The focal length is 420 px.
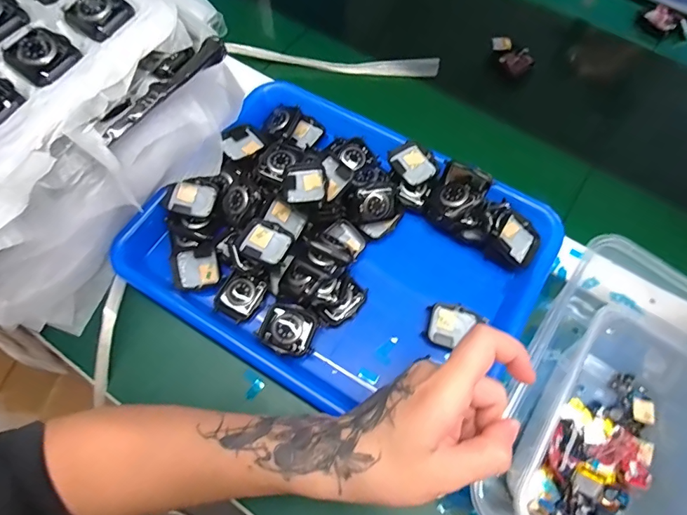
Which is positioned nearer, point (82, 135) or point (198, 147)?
point (82, 135)

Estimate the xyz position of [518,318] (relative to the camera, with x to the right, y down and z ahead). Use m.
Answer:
(0.142, 0.050, 0.335)

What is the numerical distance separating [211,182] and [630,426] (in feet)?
1.31

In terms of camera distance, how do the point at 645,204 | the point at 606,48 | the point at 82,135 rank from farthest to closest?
1. the point at 606,48
2. the point at 645,204
3. the point at 82,135

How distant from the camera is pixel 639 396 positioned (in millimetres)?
319

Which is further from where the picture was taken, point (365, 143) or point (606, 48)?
point (606, 48)

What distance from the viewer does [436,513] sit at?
0.30 metres

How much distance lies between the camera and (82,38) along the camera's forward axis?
297mm

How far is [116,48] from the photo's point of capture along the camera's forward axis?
0.29 metres

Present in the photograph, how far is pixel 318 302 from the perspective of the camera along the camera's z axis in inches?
13.65

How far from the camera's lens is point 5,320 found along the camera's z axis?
12.34 inches

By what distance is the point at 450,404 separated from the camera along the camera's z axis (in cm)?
22.2

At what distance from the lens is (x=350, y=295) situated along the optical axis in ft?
1.17

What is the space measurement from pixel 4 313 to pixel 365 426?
0.27 m

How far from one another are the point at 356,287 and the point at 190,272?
0.483ft

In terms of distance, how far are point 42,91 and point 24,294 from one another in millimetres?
146

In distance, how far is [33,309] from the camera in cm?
32.8

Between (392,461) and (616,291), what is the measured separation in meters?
0.28

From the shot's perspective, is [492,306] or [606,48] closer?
[492,306]

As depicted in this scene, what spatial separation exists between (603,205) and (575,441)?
32.4 cm

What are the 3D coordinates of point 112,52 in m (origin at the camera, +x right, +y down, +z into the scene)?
(-0.159, -0.141, 0.291)

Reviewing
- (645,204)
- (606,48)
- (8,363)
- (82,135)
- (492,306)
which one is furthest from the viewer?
(8,363)

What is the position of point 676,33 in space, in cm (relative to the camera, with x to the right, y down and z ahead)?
(40.6, -27.3, 49.7)
